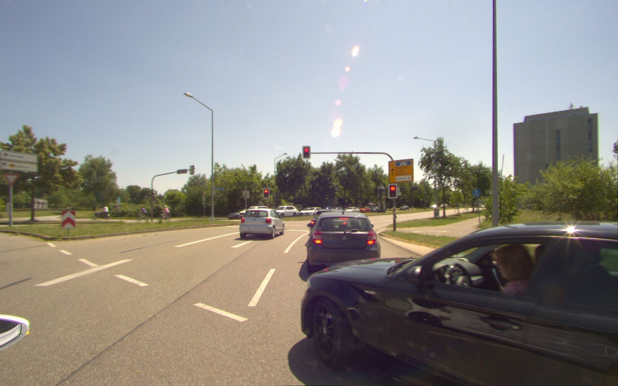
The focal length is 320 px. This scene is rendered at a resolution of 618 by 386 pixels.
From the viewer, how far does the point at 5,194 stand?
42876 millimetres

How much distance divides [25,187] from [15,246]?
33.8 meters

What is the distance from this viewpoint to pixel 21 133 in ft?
115

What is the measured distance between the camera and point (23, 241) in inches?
510

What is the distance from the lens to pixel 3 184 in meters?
34.9

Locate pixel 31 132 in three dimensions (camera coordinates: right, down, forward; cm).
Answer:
(-3173, -736, 3612)

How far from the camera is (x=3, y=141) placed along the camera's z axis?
34302 millimetres

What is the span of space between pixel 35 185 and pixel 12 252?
3418cm

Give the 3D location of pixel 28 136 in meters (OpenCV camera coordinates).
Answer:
(-31.69, -6.73, 35.62)

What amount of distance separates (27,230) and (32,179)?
91.6ft

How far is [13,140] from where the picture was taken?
111 ft

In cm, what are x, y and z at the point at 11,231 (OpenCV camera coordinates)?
(-1552, 164, 1647)

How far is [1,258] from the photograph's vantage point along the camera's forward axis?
8.71 meters

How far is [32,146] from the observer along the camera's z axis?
33291 millimetres

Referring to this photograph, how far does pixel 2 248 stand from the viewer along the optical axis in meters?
10.7
